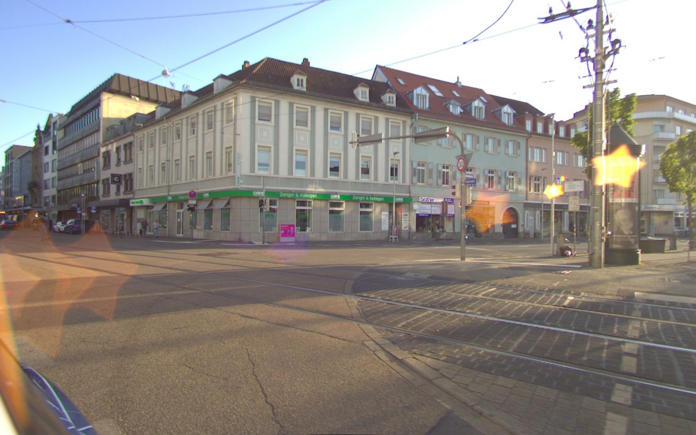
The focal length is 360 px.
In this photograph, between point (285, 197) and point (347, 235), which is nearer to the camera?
point (285, 197)

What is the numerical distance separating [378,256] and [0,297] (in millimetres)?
12229

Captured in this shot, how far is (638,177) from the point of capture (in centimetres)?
1345

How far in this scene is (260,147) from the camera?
27.2 meters

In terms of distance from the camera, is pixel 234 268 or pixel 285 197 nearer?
pixel 234 268

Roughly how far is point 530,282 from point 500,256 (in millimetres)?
10241

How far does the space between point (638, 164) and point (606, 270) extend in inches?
203

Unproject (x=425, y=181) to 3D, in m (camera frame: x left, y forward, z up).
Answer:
(-7.71, 33.69, 3.19)

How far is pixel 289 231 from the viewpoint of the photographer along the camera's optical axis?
90.4 feet

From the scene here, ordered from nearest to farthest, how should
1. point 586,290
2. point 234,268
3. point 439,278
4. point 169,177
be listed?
point 586,290 < point 439,278 < point 234,268 < point 169,177

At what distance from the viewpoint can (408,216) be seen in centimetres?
3265

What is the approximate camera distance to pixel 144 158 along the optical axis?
38.1m

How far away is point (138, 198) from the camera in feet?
128

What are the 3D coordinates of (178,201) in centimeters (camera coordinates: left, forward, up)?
(1504, 3314, 134)

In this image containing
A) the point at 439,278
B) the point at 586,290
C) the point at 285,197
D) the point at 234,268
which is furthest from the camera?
the point at 285,197

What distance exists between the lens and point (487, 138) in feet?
121

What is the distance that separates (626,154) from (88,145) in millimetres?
60917

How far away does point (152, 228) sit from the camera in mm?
32458

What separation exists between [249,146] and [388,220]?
1312 cm

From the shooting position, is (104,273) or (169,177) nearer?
(104,273)

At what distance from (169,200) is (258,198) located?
11.4 metres

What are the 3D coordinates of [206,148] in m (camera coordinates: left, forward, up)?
(11.18, 29.70, 5.40)

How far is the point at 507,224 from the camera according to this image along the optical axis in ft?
126
